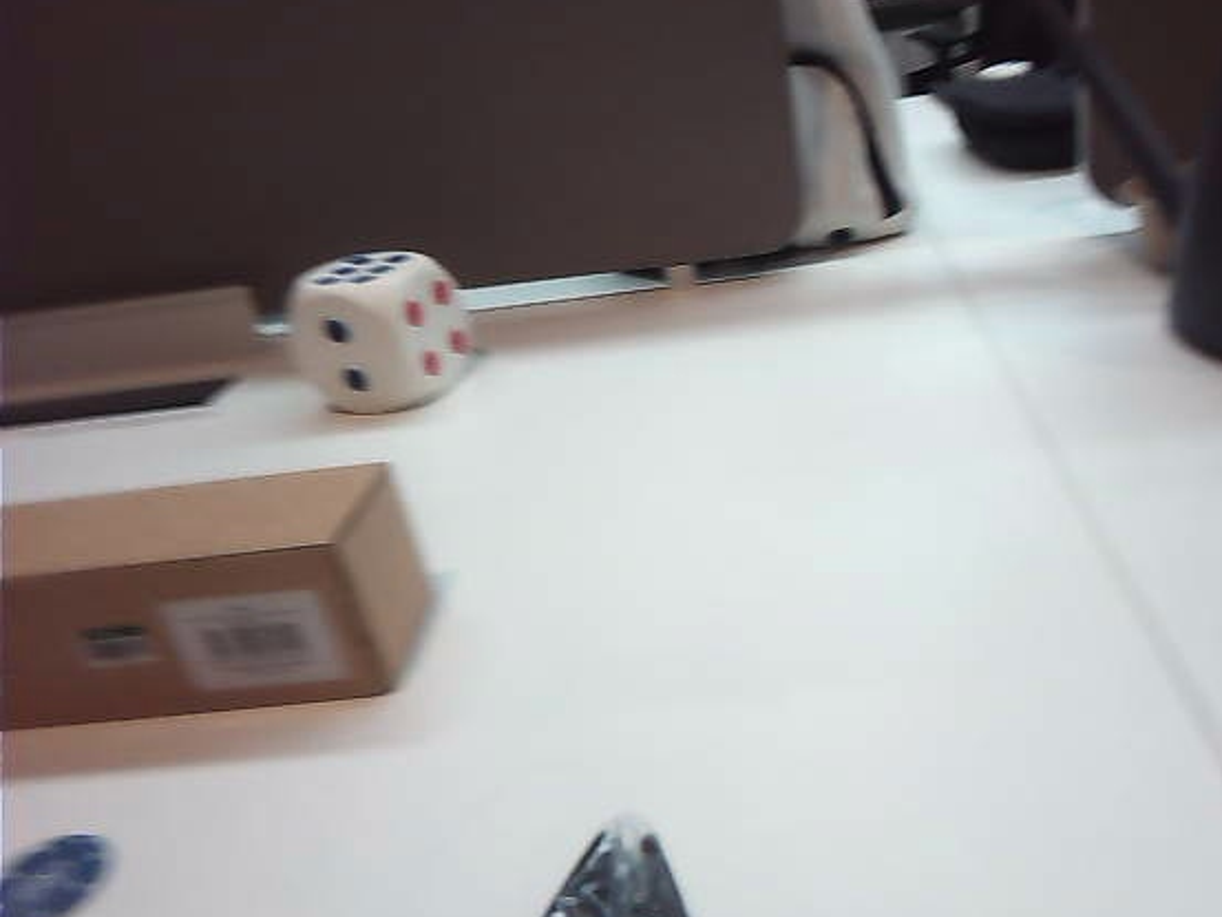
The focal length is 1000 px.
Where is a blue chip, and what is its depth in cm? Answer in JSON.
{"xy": [49, 882], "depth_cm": 31.8}
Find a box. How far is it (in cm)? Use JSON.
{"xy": [211, 593], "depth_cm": 36.2}
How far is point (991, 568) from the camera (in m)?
0.393
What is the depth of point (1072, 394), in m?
0.518
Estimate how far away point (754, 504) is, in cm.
46.4
